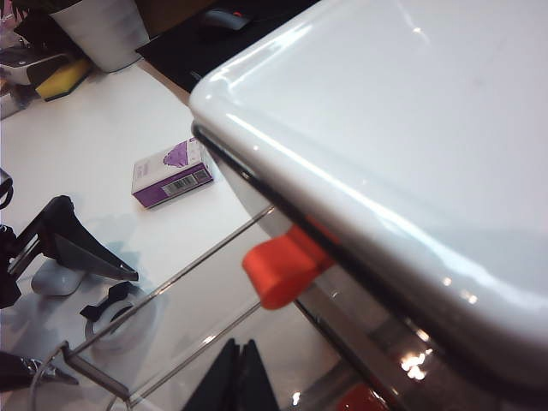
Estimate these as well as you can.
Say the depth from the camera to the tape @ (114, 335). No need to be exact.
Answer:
Roughly 28 cm.
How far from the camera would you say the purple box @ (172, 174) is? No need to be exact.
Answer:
That's 37 cm.
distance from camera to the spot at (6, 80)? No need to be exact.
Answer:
86 cm from the camera.
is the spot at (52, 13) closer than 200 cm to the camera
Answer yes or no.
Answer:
Yes
